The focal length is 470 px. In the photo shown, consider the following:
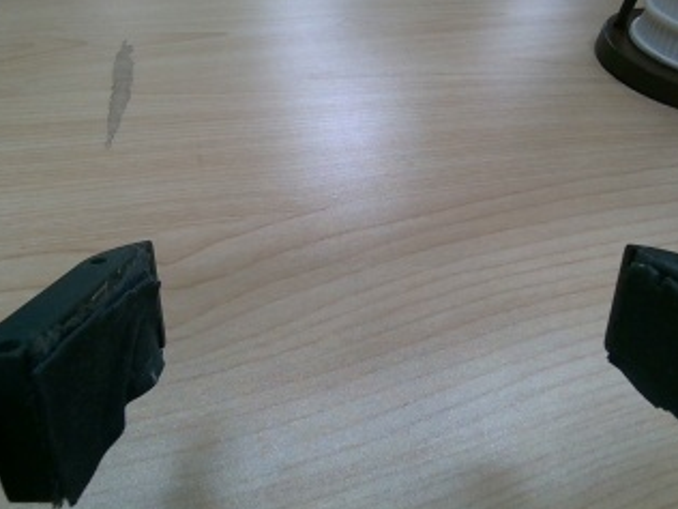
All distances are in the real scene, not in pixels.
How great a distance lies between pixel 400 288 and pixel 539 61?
185 mm

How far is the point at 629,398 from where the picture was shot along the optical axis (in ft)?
0.41

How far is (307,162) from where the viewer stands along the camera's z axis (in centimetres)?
18.5

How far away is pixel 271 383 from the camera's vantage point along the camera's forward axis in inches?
4.82

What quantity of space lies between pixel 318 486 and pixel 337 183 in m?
0.11

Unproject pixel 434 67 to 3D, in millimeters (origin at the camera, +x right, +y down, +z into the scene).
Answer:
(50, -98, 244)

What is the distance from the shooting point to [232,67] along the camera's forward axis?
0.760 ft

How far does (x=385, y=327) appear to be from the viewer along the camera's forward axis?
0.14 m

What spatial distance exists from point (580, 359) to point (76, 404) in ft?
0.41

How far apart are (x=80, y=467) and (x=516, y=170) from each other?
176mm

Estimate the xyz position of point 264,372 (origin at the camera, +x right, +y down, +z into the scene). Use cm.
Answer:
(-2.0, 3.2, 12.5)

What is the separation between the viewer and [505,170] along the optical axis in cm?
18.8

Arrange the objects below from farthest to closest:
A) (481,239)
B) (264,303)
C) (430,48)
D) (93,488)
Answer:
(430,48) → (481,239) → (264,303) → (93,488)

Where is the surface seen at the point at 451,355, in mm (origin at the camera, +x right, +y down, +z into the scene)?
(32, 28, 131)

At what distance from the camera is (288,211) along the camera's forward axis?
6.52 inches

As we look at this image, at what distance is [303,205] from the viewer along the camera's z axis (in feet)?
0.55

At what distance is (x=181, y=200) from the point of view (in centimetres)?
16.6

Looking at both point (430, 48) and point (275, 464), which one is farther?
point (430, 48)

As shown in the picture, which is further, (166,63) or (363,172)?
(166,63)

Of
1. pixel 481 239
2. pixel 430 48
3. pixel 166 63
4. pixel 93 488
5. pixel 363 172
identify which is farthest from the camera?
pixel 430 48

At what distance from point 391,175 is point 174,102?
10.5 centimetres

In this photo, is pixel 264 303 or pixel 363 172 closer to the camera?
pixel 264 303

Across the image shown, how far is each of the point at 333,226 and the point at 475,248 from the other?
4.9 centimetres
